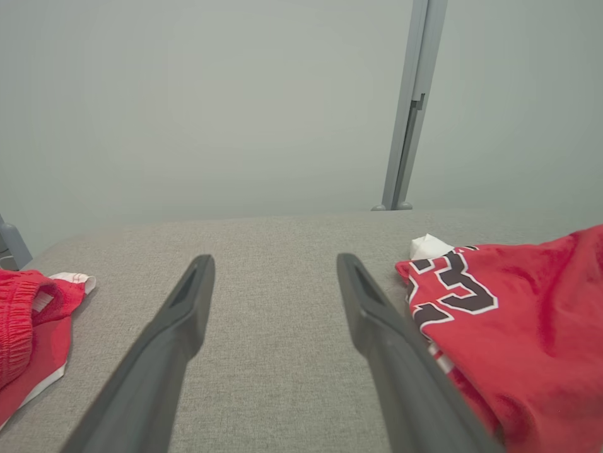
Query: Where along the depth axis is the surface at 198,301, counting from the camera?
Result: 3.1 inches
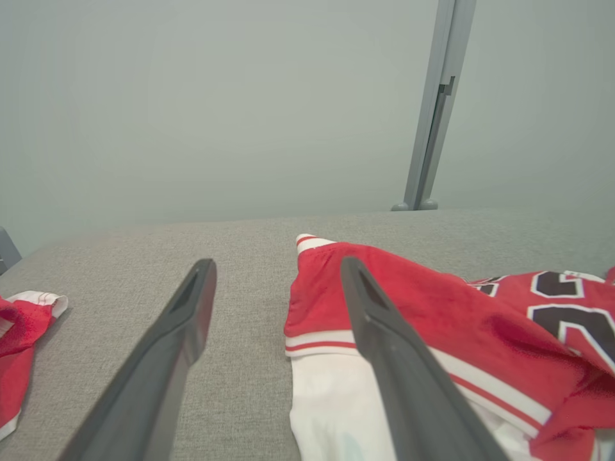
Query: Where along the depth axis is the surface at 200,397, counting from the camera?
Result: 7.8 inches
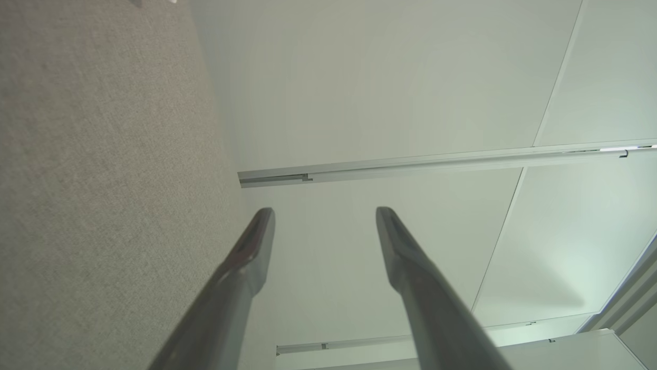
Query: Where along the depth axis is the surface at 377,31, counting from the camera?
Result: 19.9 inches
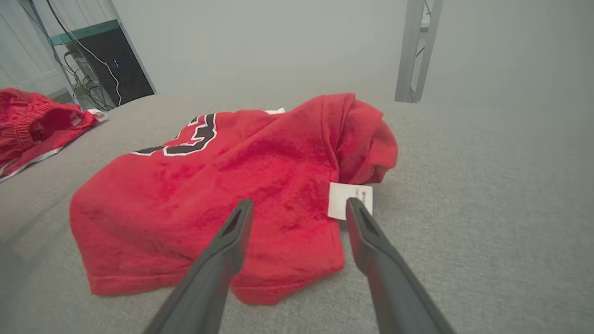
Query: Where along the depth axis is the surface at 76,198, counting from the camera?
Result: 6.3 inches
